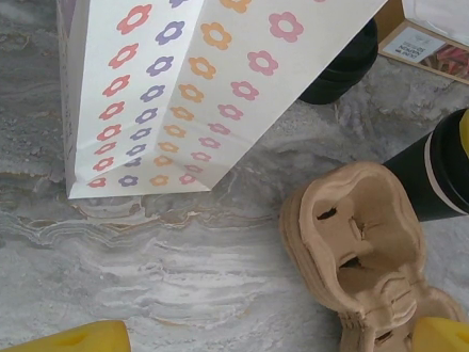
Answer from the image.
Operator: Relative to the cup, is a leftward gripper move in the camera view a move toward or away from it?
Robot: away from
Operator: Turned upside down by a half turn, would the image show the cup in its right half?
Robot: no
